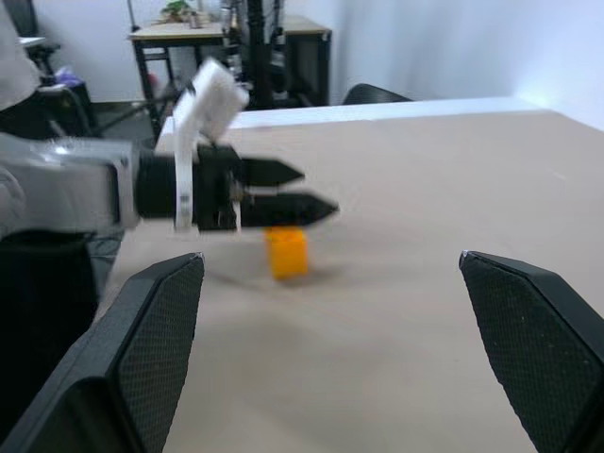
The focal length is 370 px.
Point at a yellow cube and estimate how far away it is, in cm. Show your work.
Pixel: (288, 250)
Opposite edges: (268, 254), (306, 248)
Span in pixels = sqrt((306 - 268)^2 + (254 - 248)^2) = 38 px
Actual span: about 3.2 cm
Distance from the camera = focal length * actual span / span in pixels = 370 * 3.2 / 38 = 31.2 cm
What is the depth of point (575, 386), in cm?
6.2
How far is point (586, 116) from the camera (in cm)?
67.8
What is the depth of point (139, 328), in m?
0.063
